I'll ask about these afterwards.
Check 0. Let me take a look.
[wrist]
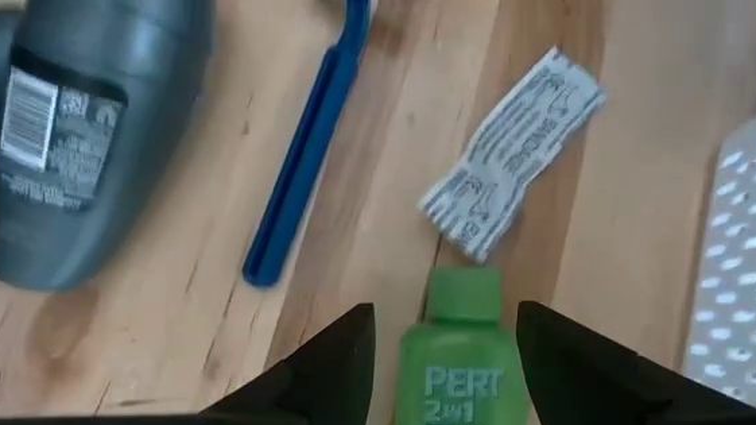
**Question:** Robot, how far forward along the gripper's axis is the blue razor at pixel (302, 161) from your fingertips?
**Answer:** The blue razor at pixel (302, 161) is 0.048 metres ahead.

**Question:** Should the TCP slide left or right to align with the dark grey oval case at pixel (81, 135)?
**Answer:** Left, I think.

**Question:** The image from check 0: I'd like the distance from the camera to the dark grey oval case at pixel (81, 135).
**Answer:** 0.118 metres from the camera.

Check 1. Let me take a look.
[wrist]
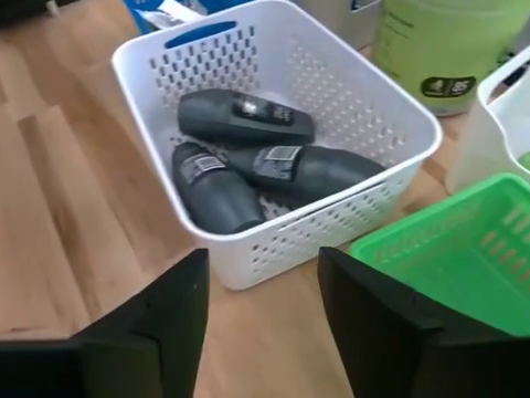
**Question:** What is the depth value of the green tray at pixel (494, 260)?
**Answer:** Its depth is about 0.226 metres.

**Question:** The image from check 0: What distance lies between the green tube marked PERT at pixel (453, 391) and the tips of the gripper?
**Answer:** I'd put it at 0.027 metres.

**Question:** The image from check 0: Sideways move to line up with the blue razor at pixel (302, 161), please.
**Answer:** 0.047 metres to the left or so.

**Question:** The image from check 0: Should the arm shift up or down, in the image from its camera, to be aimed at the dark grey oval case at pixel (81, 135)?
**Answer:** Direction: up.

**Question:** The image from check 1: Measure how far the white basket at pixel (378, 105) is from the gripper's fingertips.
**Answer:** It's 0.163 metres.

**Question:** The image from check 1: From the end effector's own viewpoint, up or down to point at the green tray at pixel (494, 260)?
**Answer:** Down, in its own frame.

